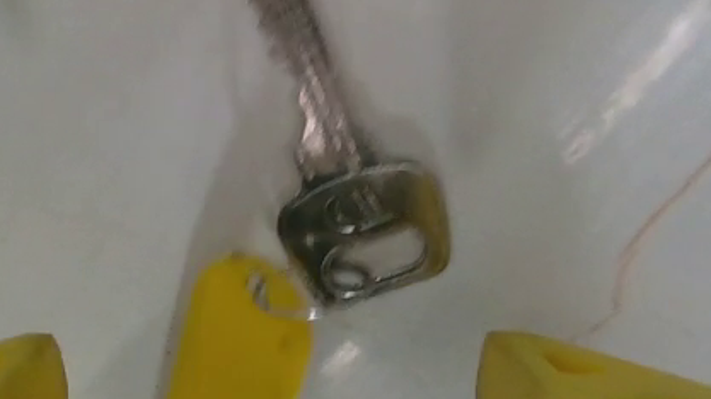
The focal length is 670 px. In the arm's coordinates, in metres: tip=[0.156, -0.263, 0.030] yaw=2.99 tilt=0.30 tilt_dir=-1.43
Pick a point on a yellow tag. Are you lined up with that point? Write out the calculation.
Yellow tag: pixel (242, 362)
Where the gripper would land: (276, 339)
Error right in the image ≈ -0.005 m
Error up in the image ≈ -0.005 m
Image right, in the arm's axes = (cos(yaw), sin(yaw)) = (cos(2.99), sin(2.99)) = (-0.989, 0.151)
Image up, in the arm's axes = (-sin(yaw), cos(yaw)) = (-0.151, -0.989)
Move = error right × image right + error up × image up = -0.005 × (-0.989, 0.151) + (-0.005) × (-0.151, -0.989) = (0.006, 0.004) m
Goal = tip + move = (0.156, -0.263) + (0.006, 0.004) = (0.162, -0.259) m
Distance to move = √(0.006² + 0.004²) = 0.007 m
Lined up (within 0.02 m)? 0.007 < 0.02, so yes
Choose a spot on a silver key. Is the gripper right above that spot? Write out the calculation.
Silver key: pixel (364, 196)
Where the gripper would land: (276, 339)
Error right in the image ≈ 0.013 m
Error up in the image ≈ 0.021 m
Image right, in the arm's axes = (cos(yaw), sin(yaw)) = (cos(2.99), sin(2.99)) = (-0.989, 0.151)
Image up, in the arm's axes = (-sin(yaw), cos(yaw)) = (-0.151, -0.989)
Move = error right × image right + error up × image up = 0.013 × (-0.989, 0.151) + 0.021 × (-0.151, -0.989) = (-0.016, -0.019) m
Goal = tip + move = (0.156, -0.263) + (-0.016, -0.019) = (0.140, -0.282) m
Distance to move = √((-0.016)² + (-0.019)²) = 0.025 m
Lined up (within 0.02 m)? 0.025 ≥ 0.02, so no
